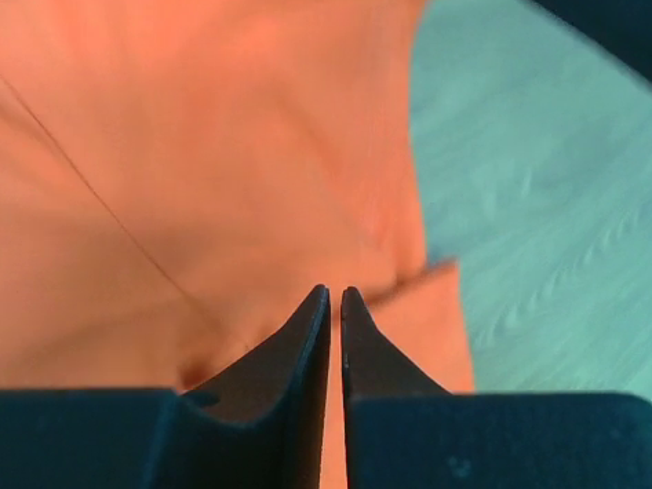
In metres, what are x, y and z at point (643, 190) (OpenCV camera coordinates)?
(0.237, -0.040, 0.388)

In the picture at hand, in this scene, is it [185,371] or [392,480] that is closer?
[392,480]

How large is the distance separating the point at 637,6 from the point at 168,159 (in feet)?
0.503

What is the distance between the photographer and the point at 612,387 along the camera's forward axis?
1.273 ft

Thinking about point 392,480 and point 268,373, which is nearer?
point 392,480

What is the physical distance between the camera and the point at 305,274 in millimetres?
227

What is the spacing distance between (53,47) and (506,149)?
224 mm

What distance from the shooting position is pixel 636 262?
1.285ft

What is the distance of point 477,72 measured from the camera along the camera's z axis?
0.906ft

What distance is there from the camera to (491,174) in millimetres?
290

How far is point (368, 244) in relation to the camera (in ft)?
0.802

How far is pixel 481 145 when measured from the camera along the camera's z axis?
28.4 centimetres

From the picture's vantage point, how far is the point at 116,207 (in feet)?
0.602

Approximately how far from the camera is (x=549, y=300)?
13.06 inches

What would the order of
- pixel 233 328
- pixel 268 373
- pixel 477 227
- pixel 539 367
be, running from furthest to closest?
pixel 539 367 → pixel 477 227 → pixel 233 328 → pixel 268 373

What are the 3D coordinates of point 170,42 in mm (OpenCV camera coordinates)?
(-54, -71, 189)

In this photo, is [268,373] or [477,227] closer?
[268,373]

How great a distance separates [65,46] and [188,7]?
0.044 meters

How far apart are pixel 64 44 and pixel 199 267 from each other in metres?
0.085

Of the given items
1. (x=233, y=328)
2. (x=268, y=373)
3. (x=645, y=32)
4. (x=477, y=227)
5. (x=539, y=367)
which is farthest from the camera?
(x=539, y=367)

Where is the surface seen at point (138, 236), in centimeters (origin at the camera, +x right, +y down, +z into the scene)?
(-6.4, -0.3, 18.8)

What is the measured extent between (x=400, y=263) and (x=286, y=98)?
0.312 ft

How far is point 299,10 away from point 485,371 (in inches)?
8.40
